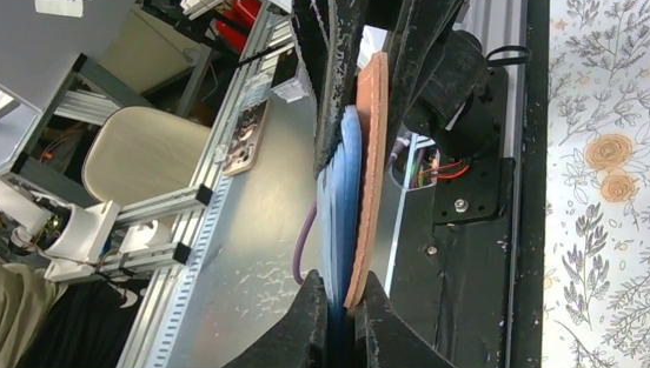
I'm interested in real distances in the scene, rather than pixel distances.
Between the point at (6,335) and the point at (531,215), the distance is 104cm.
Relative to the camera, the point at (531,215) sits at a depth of 47cm.
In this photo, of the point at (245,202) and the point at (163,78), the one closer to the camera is the point at (245,202).
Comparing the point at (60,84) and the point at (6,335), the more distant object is the point at (60,84).
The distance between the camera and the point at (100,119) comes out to 228cm.
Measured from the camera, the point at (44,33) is 207cm away.
